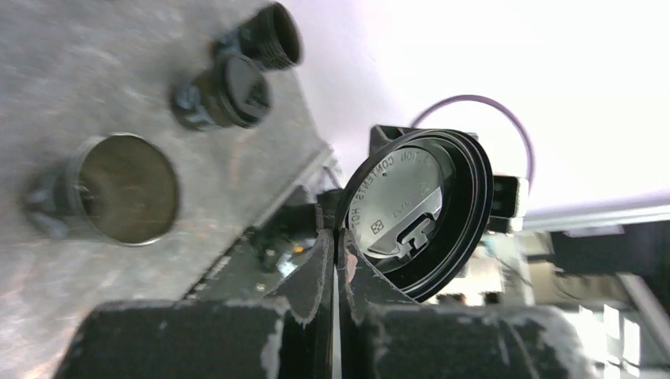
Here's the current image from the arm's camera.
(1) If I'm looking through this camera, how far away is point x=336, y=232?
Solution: Point x=336, y=232 lies at roughly 13.6 cm from the camera.
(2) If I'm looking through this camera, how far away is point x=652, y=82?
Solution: Point x=652, y=82 lies at roughly 62.3 cm from the camera.
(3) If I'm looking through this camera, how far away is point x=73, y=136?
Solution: Point x=73, y=136 lies at roughly 31.4 cm from the camera.
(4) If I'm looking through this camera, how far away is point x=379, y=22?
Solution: Point x=379, y=22 lies at roughly 69.5 cm from the camera.
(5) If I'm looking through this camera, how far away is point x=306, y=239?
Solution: Point x=306, y=239 lies at roughly 59.2 cm from the camera.
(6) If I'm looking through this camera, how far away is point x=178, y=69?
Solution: Point x=178, y=69 lies at roughly 44.2 cm from the camera.
